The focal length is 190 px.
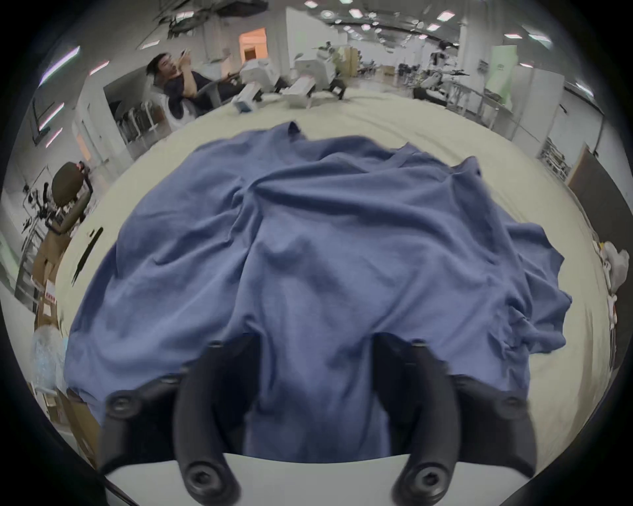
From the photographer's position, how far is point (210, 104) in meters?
0.867

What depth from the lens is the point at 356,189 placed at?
205 millimetres
